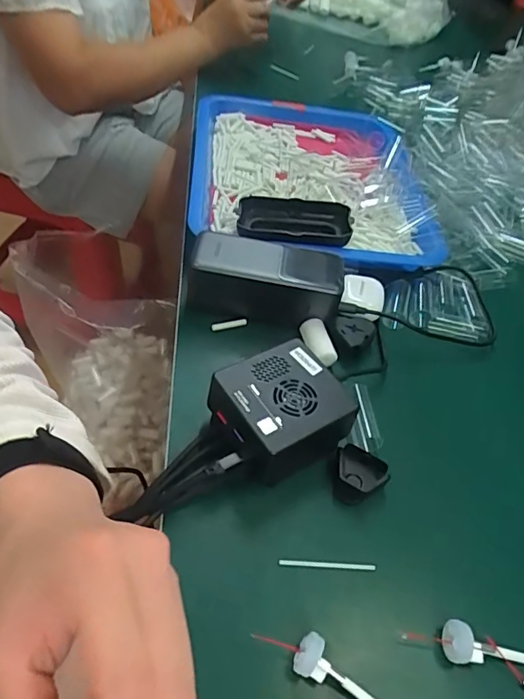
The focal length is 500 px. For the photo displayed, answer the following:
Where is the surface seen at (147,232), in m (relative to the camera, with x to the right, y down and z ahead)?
(-0.327, -0.334, 1.435)

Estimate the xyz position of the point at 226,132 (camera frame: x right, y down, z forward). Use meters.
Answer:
(-0.044, -0.270, 0.628)

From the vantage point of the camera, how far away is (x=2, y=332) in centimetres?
32.8

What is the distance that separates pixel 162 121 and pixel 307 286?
0.731 metres

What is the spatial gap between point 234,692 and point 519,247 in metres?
0.533

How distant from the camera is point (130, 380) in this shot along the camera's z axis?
1052 millimetres

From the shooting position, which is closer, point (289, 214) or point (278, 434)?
point (278, 434)

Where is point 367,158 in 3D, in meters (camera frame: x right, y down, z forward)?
(0.133, -0.239, 0.634)

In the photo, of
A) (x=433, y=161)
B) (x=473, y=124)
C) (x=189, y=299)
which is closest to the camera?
(x=189, y=299)

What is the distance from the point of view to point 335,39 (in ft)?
3.175

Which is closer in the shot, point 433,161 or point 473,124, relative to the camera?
point 433,161

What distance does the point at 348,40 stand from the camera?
0.917 m

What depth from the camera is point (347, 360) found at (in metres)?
0.427

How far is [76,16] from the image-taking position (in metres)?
0.669

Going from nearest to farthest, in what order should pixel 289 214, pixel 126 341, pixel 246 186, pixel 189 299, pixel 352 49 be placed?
1. pixel 189 299
2. pixel 289 214
3. pixel 246 186
4. pixel 352 49
5. pixel 126 341

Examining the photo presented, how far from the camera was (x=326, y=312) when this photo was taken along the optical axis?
1.415 ft

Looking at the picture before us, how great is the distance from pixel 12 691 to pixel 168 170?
0.879 meters

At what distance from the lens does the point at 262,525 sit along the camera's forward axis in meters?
0.322

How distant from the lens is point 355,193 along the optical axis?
582 mm

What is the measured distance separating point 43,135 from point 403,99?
0.581 metres

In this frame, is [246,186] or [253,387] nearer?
[253,387]

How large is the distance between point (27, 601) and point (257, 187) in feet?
1.596

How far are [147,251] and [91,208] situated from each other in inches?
22.16
